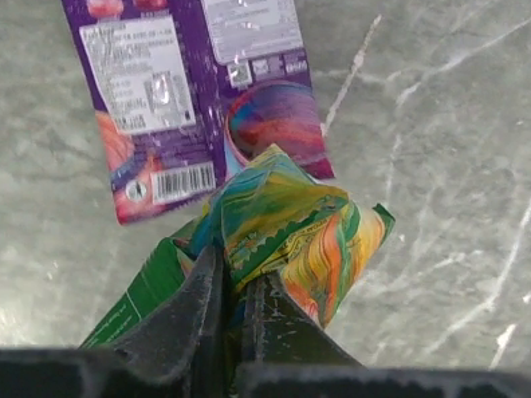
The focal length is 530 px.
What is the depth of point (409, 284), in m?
0.387
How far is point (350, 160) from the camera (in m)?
0.352
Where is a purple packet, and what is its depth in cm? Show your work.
Location: (179, 0)
Edges: (88, 82), (300, 35)
Size in the image = √((300 − 88)² + (82 − 35)²) = 217 px
Actual size ≈ 12.1 cm
Distance from the camera = focal length × actual size ÷ size in the image = 530 × 12.1 ÷ 217 = 29.6 cm
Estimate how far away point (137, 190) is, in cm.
29.6
